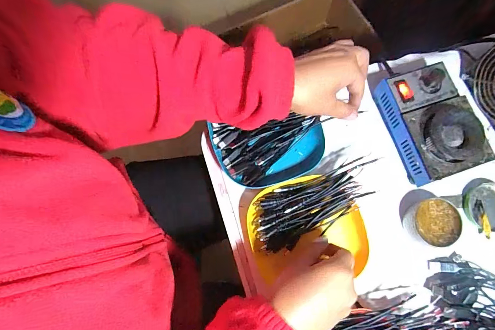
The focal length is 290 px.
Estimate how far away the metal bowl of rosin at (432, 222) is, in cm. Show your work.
Opposite edges: (402, 222), (462, 222)
Physical size ≈ 7.9 cm
Size in the image = 462 - 402 = 60 px
Distance from the camera = focal length * physical size / size in the image = 290 * 7.9 / 60 = 38.2 cm
